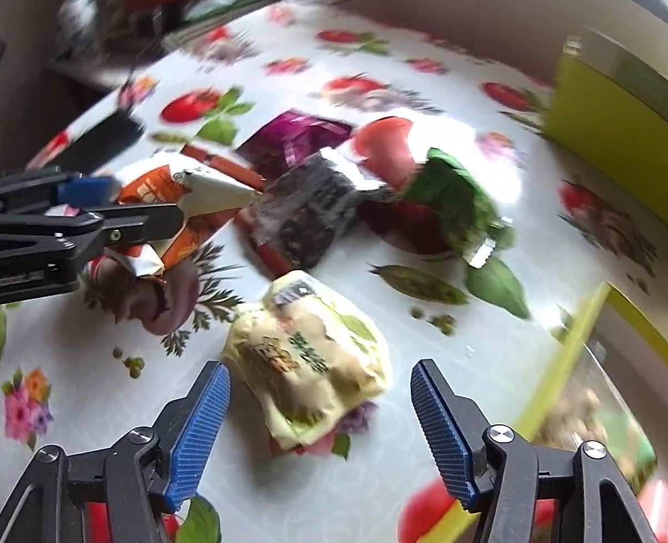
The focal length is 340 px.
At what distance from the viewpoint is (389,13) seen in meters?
0.52

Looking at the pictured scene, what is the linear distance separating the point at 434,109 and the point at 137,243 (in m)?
0.28

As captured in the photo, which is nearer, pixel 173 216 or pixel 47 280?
pixel 47 280

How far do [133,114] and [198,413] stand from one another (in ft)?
1.14

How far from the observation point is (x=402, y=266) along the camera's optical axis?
193 mm

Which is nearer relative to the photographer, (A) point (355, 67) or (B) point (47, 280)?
(B) point (47, 280)

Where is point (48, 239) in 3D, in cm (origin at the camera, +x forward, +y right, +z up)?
(9.0, -10.1, 1.2)

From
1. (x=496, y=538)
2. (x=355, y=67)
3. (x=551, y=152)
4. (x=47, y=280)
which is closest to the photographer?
(x=496, y=538)

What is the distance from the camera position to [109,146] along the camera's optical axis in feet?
0.82

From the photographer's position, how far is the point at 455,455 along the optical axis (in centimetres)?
7.4

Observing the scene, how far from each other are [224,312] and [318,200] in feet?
0.27

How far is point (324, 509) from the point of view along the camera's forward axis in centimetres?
12.4

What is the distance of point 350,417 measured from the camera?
14.7 cm

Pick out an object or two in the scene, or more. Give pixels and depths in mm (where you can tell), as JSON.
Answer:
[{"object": "open yellow-green cardboard box", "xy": [569, 343]}, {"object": "pale yellow plastic snack packet", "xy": [309, 360], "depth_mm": 140}]

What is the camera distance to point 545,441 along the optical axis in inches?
4.08

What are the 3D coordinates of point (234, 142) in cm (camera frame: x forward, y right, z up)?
(25.7, -8.0, 10.6)

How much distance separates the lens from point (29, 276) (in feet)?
0.28

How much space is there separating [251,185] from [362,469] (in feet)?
0.49
